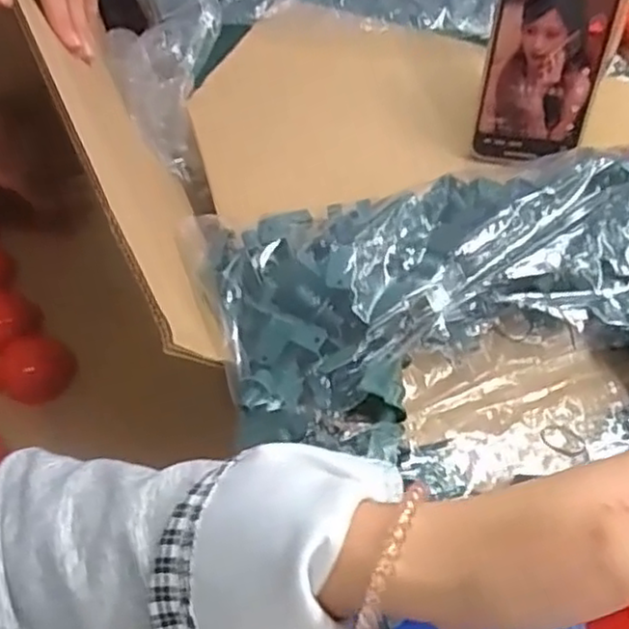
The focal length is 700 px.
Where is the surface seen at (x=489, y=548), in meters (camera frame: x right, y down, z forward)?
(0.052, 0.070, 0.206)

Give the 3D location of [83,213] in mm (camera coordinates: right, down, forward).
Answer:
(-253, -109, 757)

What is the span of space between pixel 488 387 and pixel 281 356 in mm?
120

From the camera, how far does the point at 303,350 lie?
15.05 inches

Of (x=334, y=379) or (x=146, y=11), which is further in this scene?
(x=146, y=11)

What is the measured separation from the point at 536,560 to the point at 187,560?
4.74 inches

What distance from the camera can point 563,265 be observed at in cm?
36.7

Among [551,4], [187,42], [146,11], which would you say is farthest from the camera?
[146,11]

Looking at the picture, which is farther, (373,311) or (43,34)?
(43,34)

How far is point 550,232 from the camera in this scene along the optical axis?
1.265 feet

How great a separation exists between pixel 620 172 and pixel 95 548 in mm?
342

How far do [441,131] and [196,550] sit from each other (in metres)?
0.49

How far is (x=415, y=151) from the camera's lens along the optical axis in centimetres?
64.7

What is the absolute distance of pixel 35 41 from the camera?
1.551ft

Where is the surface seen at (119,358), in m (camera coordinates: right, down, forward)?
(-0.222, 0.051, 0.778)

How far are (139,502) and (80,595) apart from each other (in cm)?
4.2

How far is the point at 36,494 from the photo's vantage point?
0.912 ft

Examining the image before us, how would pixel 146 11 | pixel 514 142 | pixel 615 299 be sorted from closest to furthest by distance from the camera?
1. pixel 615 299
2. pixel 514 142
3. pixel 146 11

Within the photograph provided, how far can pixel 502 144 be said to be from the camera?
507mm

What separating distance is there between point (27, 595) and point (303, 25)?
50.4 centimetres

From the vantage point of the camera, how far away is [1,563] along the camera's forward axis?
267mm

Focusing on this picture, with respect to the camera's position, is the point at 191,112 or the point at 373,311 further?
the point at 191,112

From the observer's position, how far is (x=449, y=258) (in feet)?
1.28
